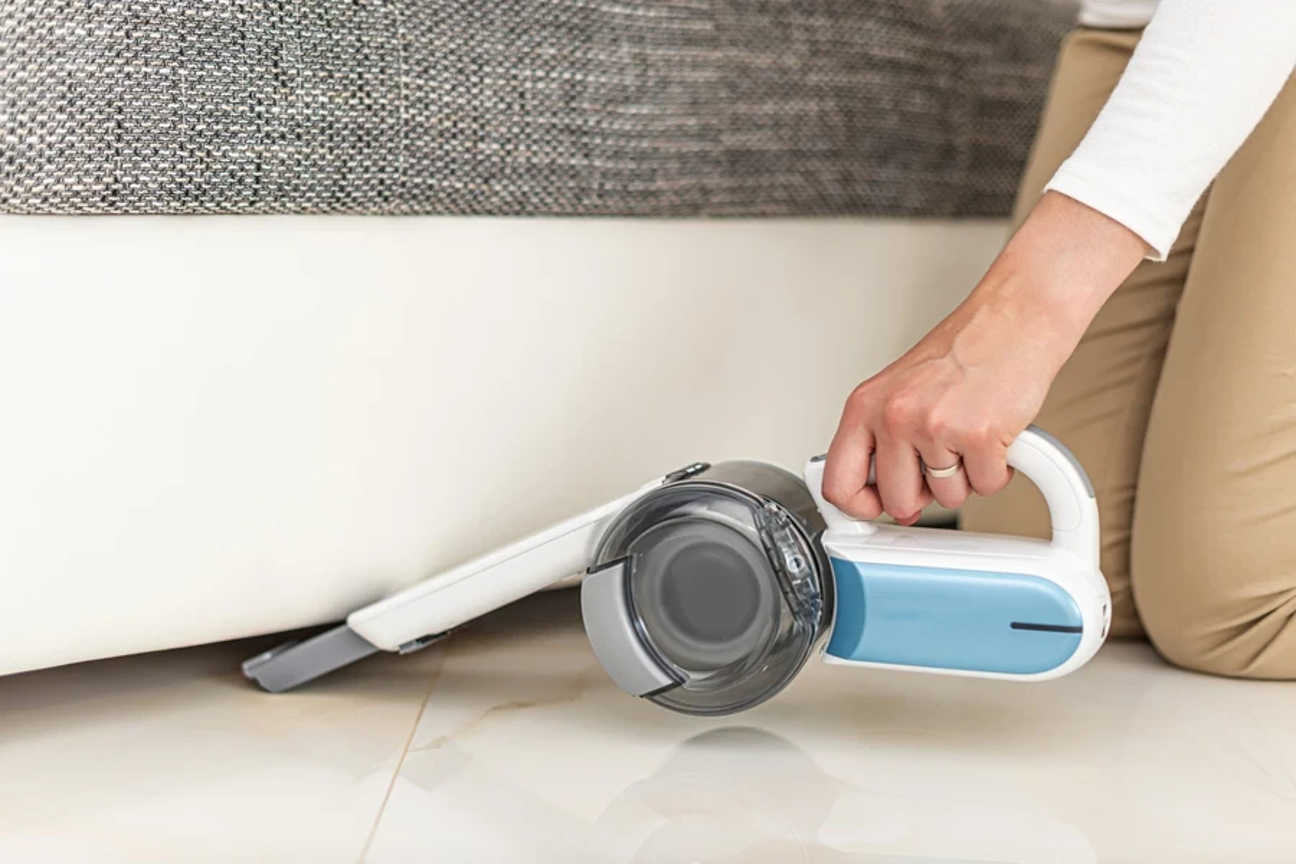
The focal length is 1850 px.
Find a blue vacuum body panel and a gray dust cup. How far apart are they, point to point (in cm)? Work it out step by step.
Blue vacuum body panel: at (951, 618), depth: about 93.5 cm
Gray dust cup: at (712, 589), depth: about 95.7 cm
Gap in the image plane: about 12.1 cm
Depth gap = 95.7 - 93.5 = 2.2 cm
Total distance = sqrt(gap in the image plane^2 + depth gap^2) = sqrt(12.1^2 + 2.2^2) = 12.3 cm
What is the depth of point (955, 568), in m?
0.933
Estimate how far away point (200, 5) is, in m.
0.973
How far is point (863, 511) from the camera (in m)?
0.944
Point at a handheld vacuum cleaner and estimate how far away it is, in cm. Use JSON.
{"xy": [769, 586], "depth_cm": 94.5}
